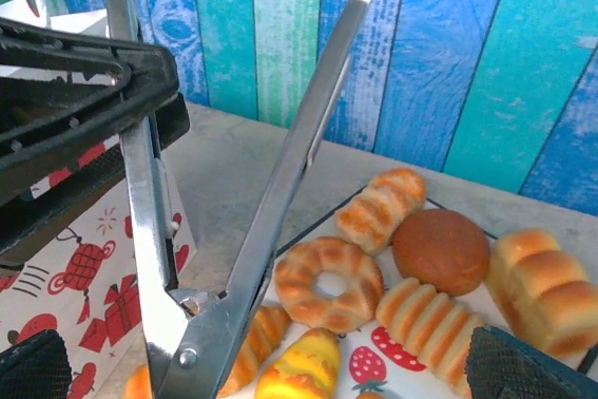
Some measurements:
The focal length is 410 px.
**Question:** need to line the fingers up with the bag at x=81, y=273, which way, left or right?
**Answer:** left

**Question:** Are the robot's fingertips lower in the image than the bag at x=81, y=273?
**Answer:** yes

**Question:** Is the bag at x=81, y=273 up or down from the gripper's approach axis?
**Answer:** down

